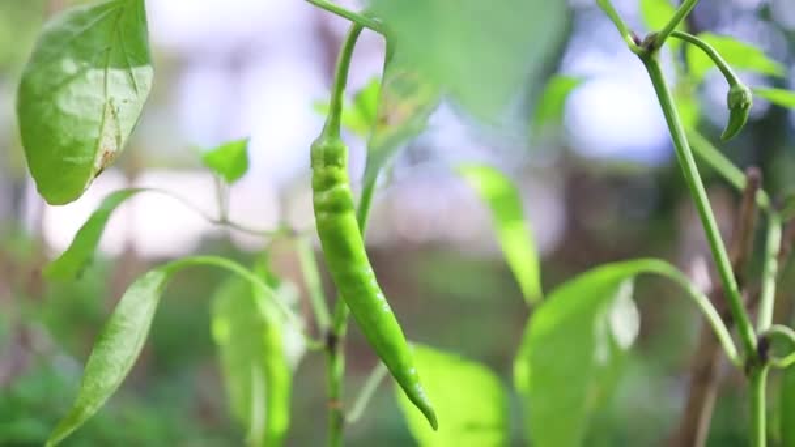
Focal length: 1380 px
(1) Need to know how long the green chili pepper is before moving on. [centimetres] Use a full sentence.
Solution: In the real world, the longest dimension of the green chili pepper is about 10.5cm.
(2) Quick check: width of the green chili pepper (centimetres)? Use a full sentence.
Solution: The real-world width of the green chili pepper is close to 1.0cm.
